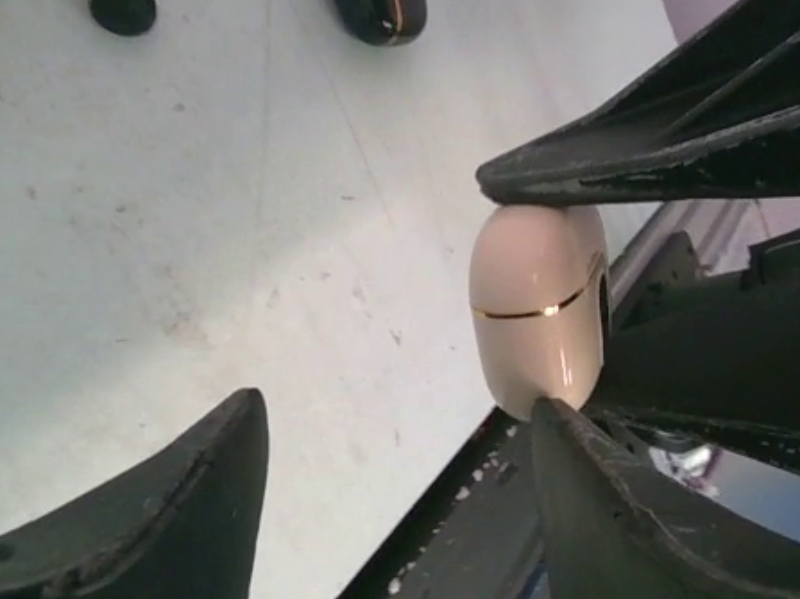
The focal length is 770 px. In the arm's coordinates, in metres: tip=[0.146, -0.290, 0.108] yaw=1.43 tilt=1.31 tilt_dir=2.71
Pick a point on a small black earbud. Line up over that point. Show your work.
Small black earbud: pixel (122, 6)
Going straight down, the gripper lands at: (127, 457)
Gap right in the image ≈ -0.024 m
Gap up in the image ≈ 0.132 m
Image right, in the arm's axes = (cos(yaw), sin(yaw)) = (cos(1.43), sin(1.43)) = (0.140, 0.990)
Image up, in the arm's axes = (-sin(yaw), cos(yaw)) = (-0.990, 0.140)
Move = gap right × image right + gap up × image up = -0.024 × (0.140, 0.990) + 0.132 × (-0.990, 0.140) = (-0.134, -0.005) m
Goal = tip + move = (0.146, -0.290) + (-0.134, -0.005) = (0.012, -0.295) m
Distance to move = √((-0.134)² + (-0.005)²) = 0.134 m
Lined up to begin with (within 0.02 m)? 0.134 ≥ 0.02, so no
